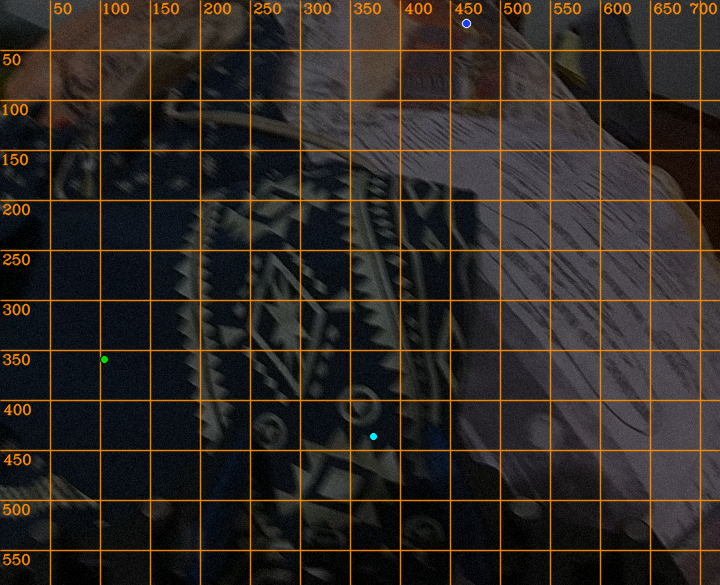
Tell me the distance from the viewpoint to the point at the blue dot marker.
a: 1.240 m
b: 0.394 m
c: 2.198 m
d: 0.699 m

b

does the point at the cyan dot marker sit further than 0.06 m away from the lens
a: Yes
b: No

a

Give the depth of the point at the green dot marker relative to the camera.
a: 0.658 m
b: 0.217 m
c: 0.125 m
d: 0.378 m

c

